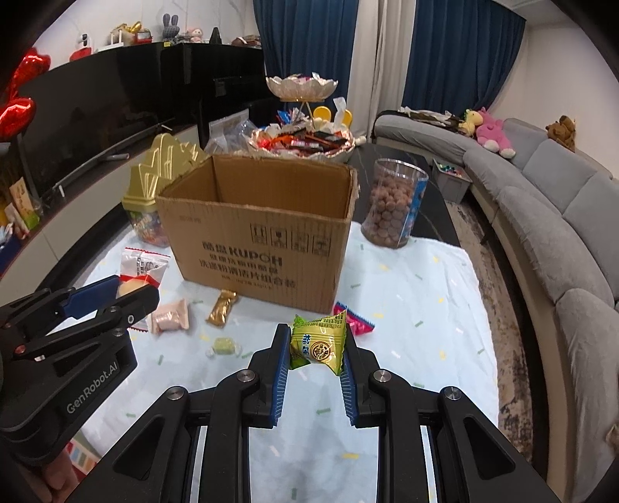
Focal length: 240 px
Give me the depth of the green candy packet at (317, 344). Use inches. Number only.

4.1

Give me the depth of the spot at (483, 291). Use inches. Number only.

35.5

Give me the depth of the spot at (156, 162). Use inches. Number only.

13.4

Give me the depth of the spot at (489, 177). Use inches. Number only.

41.2

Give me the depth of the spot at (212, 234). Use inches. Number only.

10.0

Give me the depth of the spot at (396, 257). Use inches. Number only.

16.1

